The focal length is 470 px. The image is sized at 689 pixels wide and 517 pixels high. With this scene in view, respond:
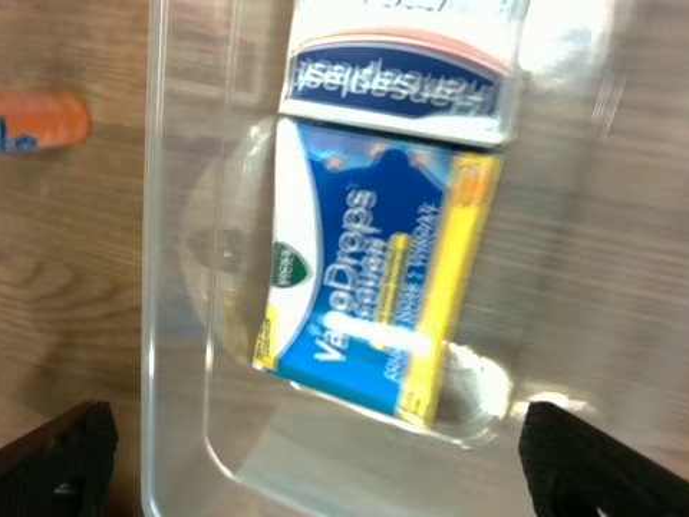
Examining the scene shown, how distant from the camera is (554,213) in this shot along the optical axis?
19.1 cm

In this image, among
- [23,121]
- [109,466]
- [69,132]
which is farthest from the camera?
[69,132]

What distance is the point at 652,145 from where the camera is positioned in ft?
0.577

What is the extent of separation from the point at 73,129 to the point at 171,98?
5.8 cm

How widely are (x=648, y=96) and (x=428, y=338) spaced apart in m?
0.116

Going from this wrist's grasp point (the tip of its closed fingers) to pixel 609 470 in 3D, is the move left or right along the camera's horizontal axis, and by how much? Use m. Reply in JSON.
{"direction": "right", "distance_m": 0.045}

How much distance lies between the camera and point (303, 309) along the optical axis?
0.191 metres

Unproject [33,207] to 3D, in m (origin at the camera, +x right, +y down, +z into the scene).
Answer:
(-0.189, -0.031, 0.269)

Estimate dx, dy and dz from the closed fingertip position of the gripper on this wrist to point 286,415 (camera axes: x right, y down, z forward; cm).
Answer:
(-2.6, 5.4, 16.6)

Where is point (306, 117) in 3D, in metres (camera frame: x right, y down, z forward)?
(-0.014, -0.051, 0.167)

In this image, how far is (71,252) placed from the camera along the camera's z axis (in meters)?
0.270

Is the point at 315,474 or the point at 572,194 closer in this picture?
the point at 572,194

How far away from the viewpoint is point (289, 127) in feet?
0.563

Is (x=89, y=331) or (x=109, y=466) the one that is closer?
(x=109, y=466)

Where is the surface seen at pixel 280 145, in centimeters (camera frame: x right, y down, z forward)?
(-2.5, -4.3, 17.6)

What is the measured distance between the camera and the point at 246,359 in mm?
257

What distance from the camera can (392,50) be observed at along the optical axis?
0.483 feet

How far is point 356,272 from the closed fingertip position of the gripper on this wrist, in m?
0.090

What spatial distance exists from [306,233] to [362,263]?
2.5cm

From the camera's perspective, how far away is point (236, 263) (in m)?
0.241

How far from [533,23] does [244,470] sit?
0.275 meters

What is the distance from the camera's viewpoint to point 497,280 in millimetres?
205

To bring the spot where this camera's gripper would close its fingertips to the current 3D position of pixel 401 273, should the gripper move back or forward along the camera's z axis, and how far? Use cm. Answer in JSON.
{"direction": "forward", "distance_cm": 8.0}

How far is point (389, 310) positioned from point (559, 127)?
3.74 inches

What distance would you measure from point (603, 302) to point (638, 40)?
0.321 ft

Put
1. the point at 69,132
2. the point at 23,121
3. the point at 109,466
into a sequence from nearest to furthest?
the point at 109,466
the point at 23,121
the point at 69,132

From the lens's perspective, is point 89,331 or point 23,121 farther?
point 89,331
